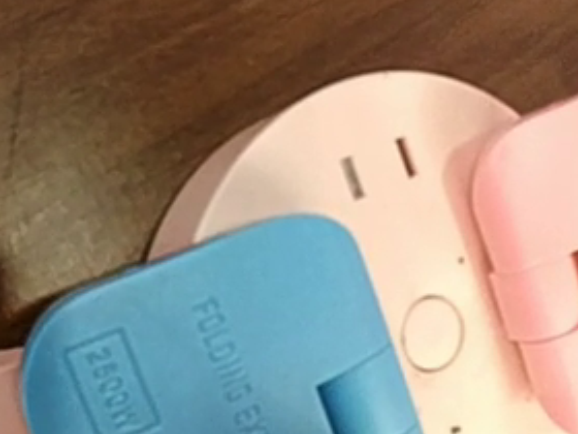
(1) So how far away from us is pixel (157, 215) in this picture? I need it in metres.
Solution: Close to 0.139 m.
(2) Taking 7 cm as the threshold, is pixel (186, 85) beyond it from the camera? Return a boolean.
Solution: true
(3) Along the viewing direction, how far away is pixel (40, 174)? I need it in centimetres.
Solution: It's roughly 12.9 cm from the lens.
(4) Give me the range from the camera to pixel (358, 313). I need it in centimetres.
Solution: Estimated at 10.2 cm.
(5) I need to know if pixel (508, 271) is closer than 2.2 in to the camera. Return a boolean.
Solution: false
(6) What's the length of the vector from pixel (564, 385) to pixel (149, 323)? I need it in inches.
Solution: Around 3.2 in.
